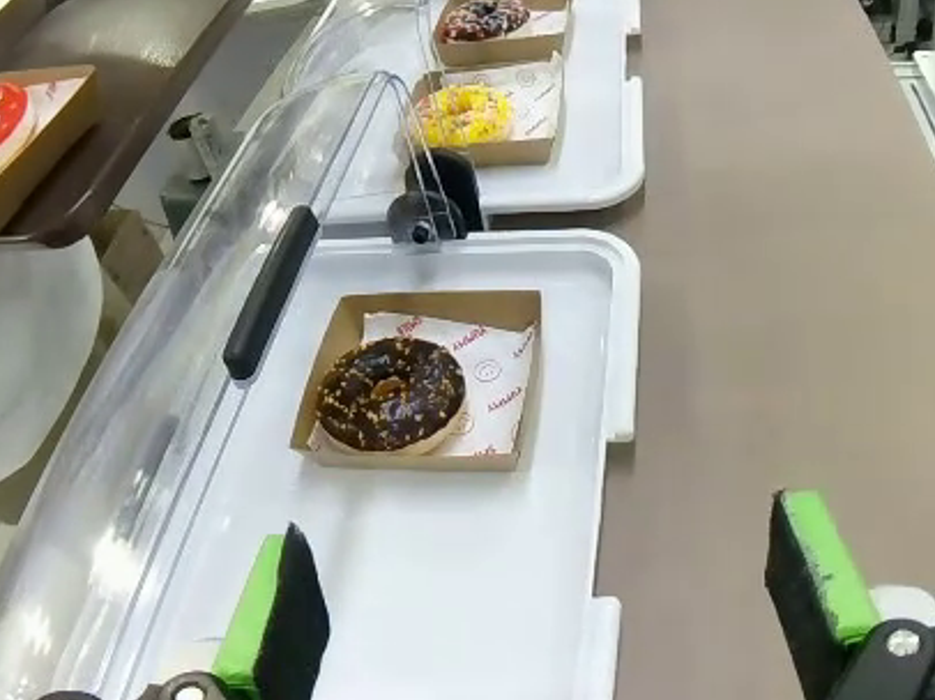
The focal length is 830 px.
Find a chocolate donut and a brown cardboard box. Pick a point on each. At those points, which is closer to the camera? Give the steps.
Chocolate donut: at (390, 397), depth ≈ 50.7 cm
Brown cardboard box: at (482, 309), depth ≈ 56.0 cm
Comparison: 50.7 < 56.0
Closer to the camera: chocolate donut
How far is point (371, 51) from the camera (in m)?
0.55
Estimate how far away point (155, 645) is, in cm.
43.4
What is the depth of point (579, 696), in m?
0.36
